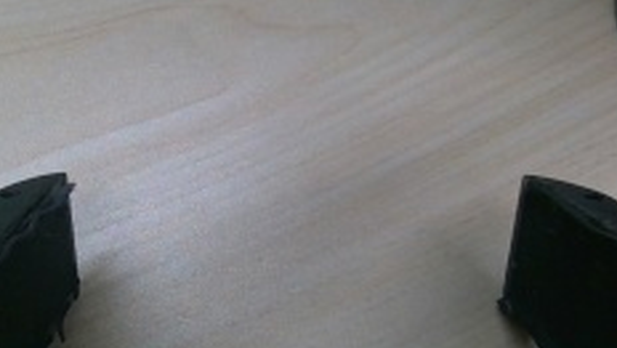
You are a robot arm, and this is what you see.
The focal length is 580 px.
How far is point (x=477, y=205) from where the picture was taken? 11.7 centimetres
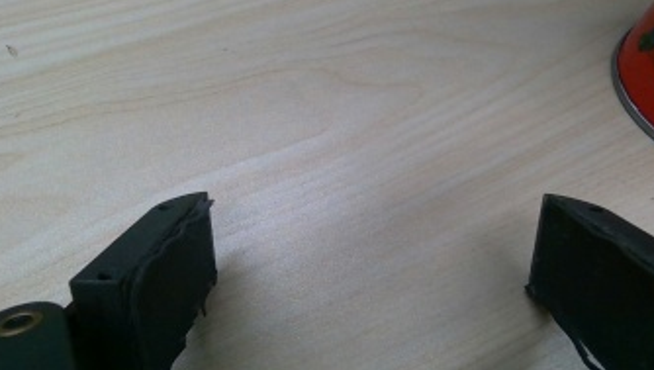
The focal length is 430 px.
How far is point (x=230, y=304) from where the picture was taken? 10.1 centimetres
